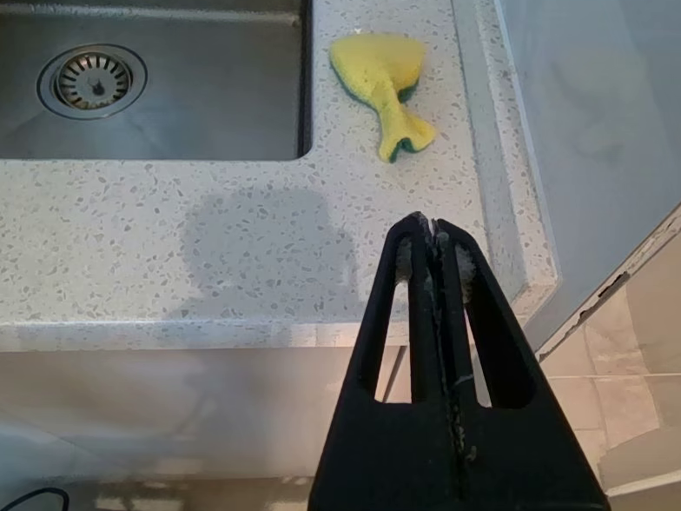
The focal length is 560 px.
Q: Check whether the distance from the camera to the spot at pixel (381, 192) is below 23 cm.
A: Nope.
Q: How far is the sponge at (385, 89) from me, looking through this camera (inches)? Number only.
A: 13.2
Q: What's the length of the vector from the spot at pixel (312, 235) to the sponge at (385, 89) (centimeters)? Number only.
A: 10.1
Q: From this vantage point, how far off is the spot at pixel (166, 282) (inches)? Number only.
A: 11.7
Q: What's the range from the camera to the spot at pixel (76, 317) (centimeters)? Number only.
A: 28.9
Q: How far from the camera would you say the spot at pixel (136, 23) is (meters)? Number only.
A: 0.681
